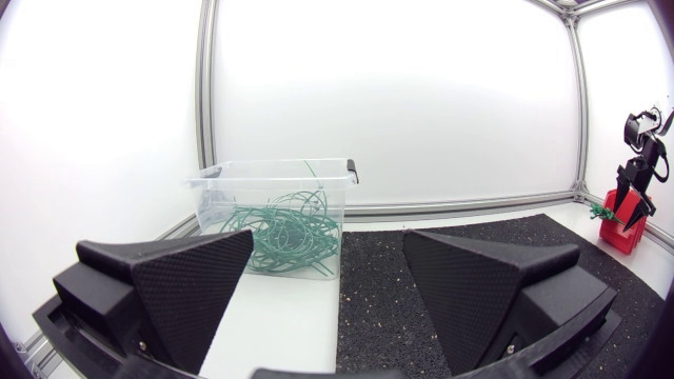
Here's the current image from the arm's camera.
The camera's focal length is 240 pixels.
Q: Estimate the camera's range to the spot at (201, 126).
A: I'd estimate 58.0 cm.
Q: I'm wondering how far the spot at (433, 304) is from the spot at (334, 40).
A: Roughly 61.7 cm in a straight line.
Q: Camera distance of the spot at (433, 304)?
A: The spot at (433, 304) sits about 8.7 cm away.
